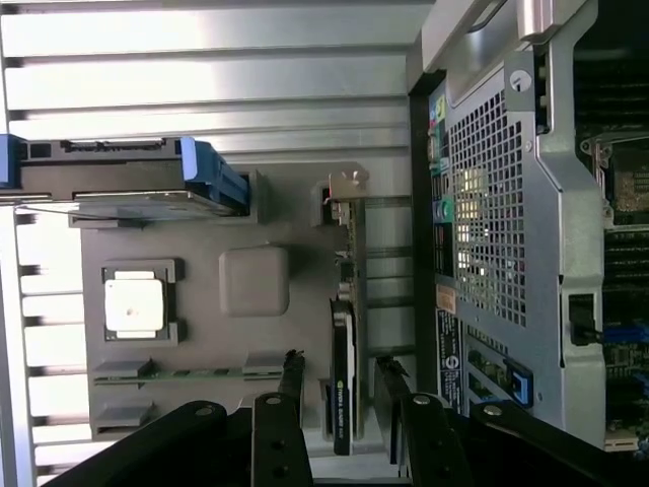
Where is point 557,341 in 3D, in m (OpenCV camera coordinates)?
(0.091, 0.036, 0.154)

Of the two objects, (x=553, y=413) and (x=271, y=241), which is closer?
(x=553, y=413)

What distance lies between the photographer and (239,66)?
1.017 feet

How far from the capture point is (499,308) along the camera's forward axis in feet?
0.663

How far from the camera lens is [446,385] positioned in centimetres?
30.6

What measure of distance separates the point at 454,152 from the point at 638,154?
16.2 cm

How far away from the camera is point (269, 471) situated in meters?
0.073

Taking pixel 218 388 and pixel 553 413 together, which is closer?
pixel 553 413

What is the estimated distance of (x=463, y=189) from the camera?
24.2 cm

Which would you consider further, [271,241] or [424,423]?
[271,241]

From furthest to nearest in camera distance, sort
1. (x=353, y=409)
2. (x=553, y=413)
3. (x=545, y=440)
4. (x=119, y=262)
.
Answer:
(x=119, y=262) > (x=353, y=409) > (x=553, y=413) > (x=545, y=440)

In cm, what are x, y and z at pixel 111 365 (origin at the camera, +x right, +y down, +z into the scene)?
(-15.8, 8.8, 29.5)

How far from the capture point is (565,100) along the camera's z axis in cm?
16.3

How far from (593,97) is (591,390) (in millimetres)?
244

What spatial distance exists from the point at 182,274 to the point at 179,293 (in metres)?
0.015

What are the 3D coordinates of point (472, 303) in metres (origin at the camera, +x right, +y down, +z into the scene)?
(0.089, 0.033, 0.238)

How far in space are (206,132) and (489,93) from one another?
20.8 centimetres

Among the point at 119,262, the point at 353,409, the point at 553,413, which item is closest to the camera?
the point at 553,413

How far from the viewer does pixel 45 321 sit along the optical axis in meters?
0.312

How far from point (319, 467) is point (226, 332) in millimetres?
133

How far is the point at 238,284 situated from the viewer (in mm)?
169

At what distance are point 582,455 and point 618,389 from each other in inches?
11.66

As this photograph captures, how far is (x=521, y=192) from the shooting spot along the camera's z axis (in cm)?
17.7
